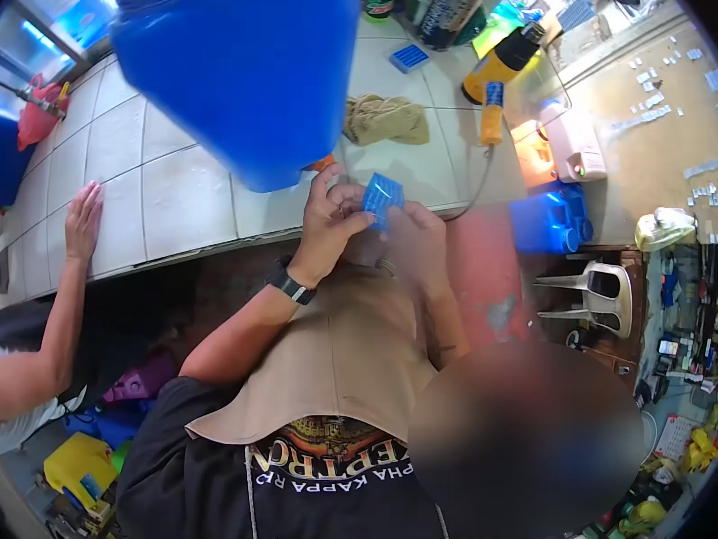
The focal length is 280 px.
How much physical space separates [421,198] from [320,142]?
0.704ft

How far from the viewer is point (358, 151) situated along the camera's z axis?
45.7cm

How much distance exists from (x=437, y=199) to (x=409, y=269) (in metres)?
0.183

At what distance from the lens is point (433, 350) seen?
0.394 m

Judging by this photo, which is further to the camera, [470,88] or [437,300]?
[470,88]

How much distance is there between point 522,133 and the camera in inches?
47.75

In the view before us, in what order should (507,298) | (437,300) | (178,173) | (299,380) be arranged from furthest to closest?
(507,298) → (178,173) → (437,300) → (299,380)

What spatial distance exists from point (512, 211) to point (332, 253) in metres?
1.413

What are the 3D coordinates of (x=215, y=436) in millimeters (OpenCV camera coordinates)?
(-121, 145, 182)

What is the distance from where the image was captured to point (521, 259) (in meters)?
1.517

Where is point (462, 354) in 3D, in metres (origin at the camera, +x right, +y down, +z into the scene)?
(0.152, 0.124, 0.372)

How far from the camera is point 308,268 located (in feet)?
1.066

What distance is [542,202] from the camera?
1.164m

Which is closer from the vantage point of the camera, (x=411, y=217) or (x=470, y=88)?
(x=411, y=217)

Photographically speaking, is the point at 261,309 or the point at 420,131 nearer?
the point at 261,309

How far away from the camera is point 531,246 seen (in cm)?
133.0

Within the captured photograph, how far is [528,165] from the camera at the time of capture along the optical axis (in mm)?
1231

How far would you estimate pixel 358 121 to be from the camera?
42.6cm

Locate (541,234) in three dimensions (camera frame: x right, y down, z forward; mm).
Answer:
(971, -182, 1222)

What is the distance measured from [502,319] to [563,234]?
67.3cm

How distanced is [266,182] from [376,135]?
0.203 metres

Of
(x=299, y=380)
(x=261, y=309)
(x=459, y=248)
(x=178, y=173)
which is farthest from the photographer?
(x=459, y=248)

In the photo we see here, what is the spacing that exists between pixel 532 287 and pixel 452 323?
1.557 m
